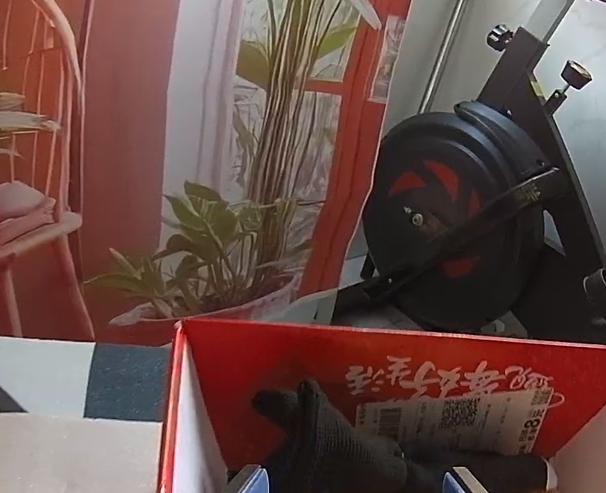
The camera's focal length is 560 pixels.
Tell me the distance from the viewpoint to point x=521, y=174. 1.015 m
what is distance of point x=140, y=245 to the camera 0.773 m
How much is the distance from point x=189, y=105 to point x=86, y=172? 0.157 m
Point x=99, y=236 — depth? 0.729 m
Is distance camera to point x=189, y=105 smaller than 1 m? (yes/no) Yes
I need to know which of point x=270, y=371 and point x=86, y=172 is farther from the camera. Point x=86, y=172
What distance is point x=193, y=19 from the camera at? 0.649 m
